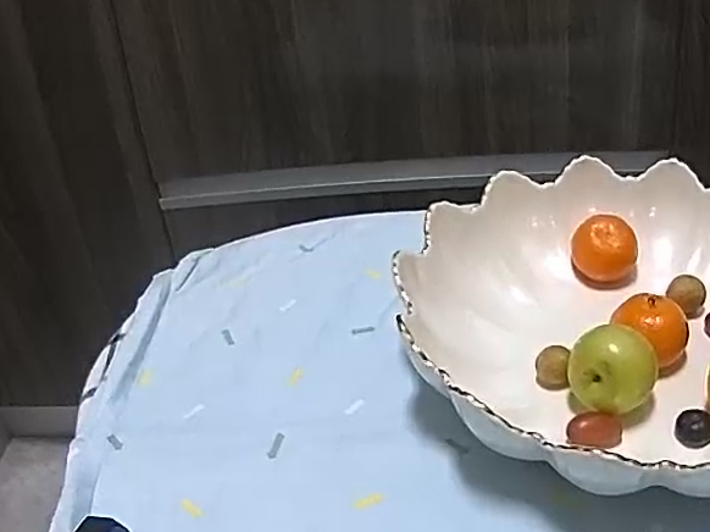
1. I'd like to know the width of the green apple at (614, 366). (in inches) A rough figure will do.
2 inches
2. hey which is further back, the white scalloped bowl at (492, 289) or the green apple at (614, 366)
the white scalloped bowl
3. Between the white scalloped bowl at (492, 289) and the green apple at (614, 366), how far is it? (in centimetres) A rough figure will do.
13 centimetres
